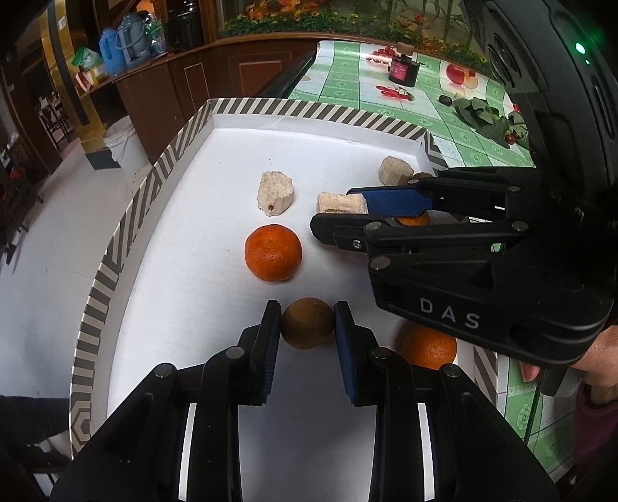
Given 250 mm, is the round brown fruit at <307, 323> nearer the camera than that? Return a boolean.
True

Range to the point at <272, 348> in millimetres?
89 mm.

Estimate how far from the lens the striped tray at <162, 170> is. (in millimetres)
144 mm.

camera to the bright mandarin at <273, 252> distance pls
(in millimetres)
123 mm.

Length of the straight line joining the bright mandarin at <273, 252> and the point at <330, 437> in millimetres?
106 mm.

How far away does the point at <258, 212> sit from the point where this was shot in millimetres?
166 mm.

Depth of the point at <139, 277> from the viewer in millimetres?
130 mm.

